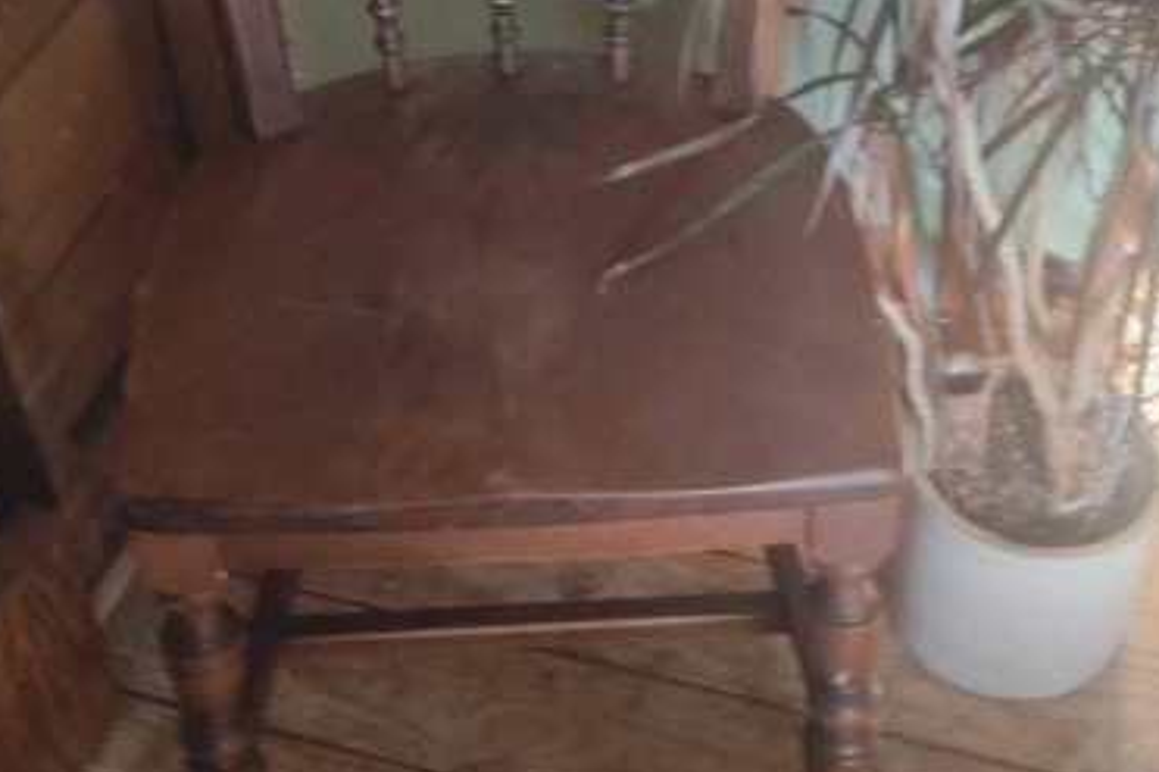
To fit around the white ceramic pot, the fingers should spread sixteen centimetres.
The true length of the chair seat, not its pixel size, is forty centimetres.
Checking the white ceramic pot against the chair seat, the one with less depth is the chair seat.
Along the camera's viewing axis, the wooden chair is one hundred fifty-seven centimetres out.
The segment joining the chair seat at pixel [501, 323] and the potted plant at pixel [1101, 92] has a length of thirty-eight centimetres.
